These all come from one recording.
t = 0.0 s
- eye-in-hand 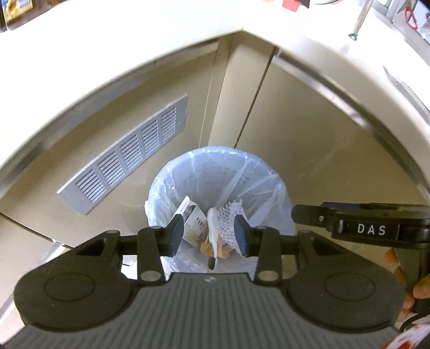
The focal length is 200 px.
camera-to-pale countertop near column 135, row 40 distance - 5 in
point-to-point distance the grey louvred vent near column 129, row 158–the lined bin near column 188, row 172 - 5 in
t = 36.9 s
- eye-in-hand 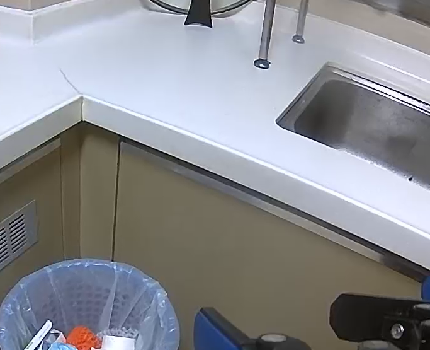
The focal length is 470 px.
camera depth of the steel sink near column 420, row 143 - 34 in
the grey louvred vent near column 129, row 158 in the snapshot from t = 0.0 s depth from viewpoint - 10 in
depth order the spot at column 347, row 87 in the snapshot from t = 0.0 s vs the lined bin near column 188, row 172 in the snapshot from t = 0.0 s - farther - The lined bin near column 188, row 172 in the snapshot from t = 0.0 s
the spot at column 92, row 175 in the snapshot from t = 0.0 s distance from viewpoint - 8 in
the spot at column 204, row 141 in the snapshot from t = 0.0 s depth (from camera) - 19 in
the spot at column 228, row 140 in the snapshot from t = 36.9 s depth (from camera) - 22 in
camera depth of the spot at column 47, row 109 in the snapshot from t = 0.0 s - 4 in
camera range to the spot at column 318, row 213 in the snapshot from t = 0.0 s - 6 in
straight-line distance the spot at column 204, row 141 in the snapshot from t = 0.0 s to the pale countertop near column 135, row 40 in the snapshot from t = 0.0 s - 14 in
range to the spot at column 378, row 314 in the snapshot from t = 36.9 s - 7 in
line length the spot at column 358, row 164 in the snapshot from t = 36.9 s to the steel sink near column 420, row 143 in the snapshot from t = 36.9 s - 15 in
